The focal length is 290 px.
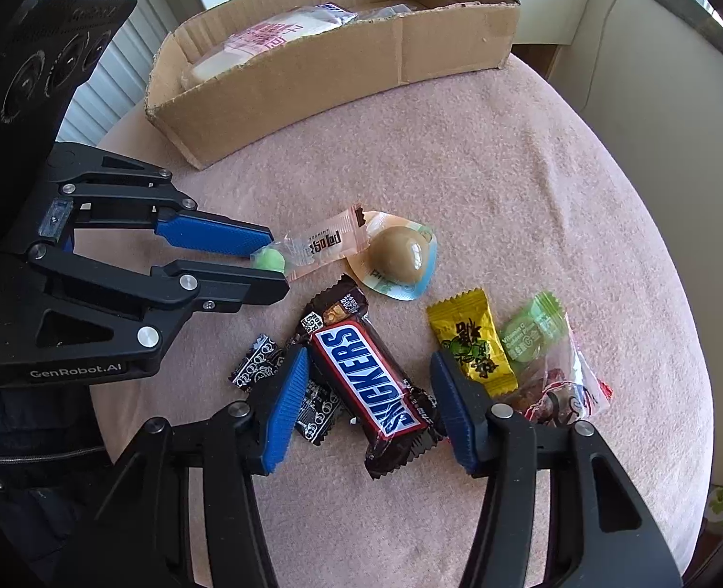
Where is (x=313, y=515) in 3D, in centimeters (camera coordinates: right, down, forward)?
(-2.4, 10.8, 11.3)

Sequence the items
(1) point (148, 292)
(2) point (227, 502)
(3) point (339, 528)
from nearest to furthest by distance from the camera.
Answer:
(2) point (227, 502), (1) point (148, 292), (3) point (339, 528)

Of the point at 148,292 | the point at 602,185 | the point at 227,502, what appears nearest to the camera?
the point at 227,502

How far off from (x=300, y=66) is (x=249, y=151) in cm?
6.6

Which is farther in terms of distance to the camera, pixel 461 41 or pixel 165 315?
pixel 461 41

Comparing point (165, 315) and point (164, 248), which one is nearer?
point (165, 315)

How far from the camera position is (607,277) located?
121 millimetres

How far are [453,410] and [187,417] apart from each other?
13.3 centimetres

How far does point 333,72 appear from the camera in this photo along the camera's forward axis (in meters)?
0.13

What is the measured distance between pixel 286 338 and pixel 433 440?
7.9 cm

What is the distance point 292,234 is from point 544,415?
0.457ft

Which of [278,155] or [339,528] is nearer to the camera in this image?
[339,528]

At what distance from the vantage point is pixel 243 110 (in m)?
0.13

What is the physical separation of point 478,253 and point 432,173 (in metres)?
0.05

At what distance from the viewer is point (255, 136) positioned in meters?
0.16

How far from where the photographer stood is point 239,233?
129mm

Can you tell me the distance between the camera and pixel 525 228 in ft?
0.44

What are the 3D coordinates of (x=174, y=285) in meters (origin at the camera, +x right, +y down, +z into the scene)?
(-0.064, -0.002, 0.086)

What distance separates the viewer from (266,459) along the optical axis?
66 millimetres

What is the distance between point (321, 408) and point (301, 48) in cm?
17.2

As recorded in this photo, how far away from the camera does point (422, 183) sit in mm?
144

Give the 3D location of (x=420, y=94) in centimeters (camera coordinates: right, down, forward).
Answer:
(3.9, -13.0, 15.9)

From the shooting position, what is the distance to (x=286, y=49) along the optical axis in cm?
10.4
